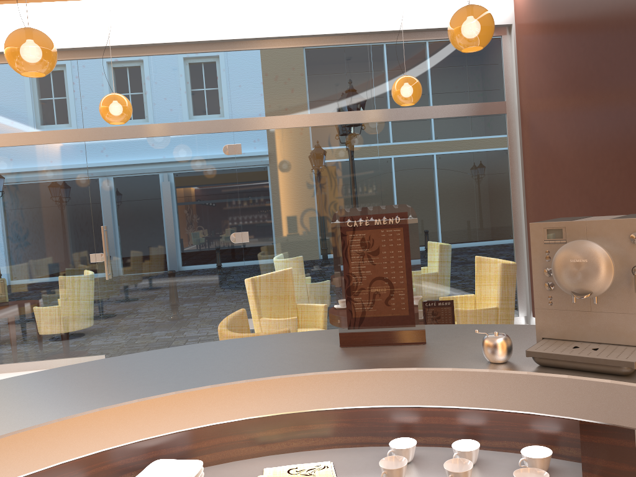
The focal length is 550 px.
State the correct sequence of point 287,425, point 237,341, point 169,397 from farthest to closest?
point 237,341, point 287,425, point 169,397

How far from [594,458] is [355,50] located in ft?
18.6

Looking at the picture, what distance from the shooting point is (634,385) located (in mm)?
1153

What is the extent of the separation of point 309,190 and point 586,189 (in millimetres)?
2852

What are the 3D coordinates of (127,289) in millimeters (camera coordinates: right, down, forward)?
(-2146, 571, 6209)

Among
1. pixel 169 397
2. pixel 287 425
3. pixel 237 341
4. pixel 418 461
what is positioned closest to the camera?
pixel 169 397

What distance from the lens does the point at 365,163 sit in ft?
20.8

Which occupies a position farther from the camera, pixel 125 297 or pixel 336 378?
pixel 125 297

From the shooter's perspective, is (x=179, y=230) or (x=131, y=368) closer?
(x=131, y=368)

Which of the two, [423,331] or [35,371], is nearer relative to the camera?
[423,331]

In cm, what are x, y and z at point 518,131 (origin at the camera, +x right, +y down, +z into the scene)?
(233, -123, 638)

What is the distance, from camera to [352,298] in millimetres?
1662

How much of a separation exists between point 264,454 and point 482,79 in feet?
19.0

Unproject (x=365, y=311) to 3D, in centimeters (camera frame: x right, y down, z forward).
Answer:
(14, 22, 166)

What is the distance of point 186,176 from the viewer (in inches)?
244

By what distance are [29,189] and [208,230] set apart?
6.57ft

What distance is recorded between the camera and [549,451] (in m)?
1.39

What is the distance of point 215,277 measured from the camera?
628cm

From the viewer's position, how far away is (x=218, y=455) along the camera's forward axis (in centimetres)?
156

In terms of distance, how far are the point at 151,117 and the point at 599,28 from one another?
4.53m

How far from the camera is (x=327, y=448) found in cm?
160

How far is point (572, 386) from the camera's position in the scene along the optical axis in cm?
123

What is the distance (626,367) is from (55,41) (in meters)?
6.40
